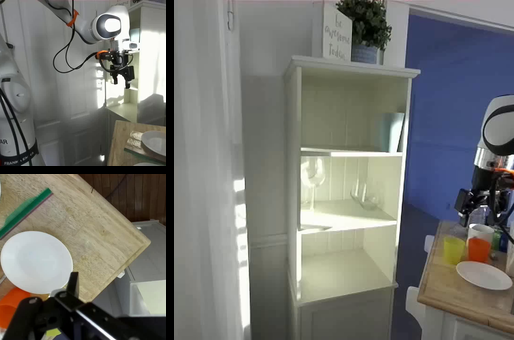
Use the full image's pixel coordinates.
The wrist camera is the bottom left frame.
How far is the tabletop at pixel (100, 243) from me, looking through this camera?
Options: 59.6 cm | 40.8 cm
40.8 cm
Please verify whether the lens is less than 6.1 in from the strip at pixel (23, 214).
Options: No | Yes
No
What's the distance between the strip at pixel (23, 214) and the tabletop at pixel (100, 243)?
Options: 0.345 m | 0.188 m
0.188 m
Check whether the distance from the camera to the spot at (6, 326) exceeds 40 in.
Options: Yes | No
No
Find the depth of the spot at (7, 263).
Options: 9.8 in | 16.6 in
16.6 in
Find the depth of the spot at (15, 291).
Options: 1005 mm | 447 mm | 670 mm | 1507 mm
447 mm
